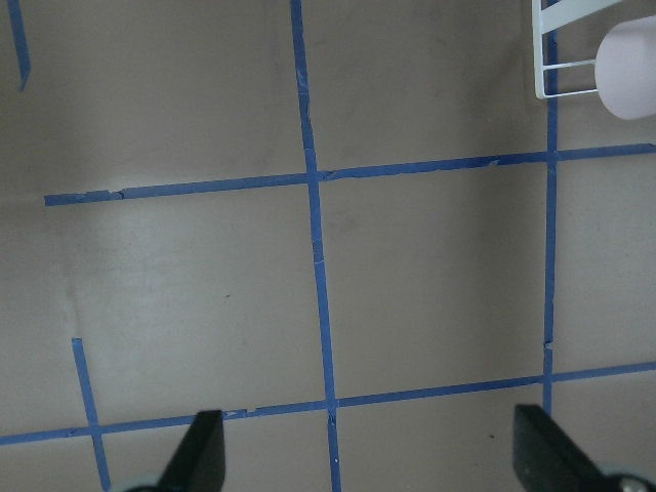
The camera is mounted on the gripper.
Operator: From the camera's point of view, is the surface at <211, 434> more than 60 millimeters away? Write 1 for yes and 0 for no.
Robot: 1
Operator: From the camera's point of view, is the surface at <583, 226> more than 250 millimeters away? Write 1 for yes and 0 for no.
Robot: 1
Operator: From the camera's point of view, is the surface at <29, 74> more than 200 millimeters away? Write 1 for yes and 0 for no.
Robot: 1
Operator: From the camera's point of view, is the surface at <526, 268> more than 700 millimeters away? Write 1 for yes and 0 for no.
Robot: 0
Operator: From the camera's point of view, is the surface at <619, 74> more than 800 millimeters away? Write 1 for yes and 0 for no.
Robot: 0
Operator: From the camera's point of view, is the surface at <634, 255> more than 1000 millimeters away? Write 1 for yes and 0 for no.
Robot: 0
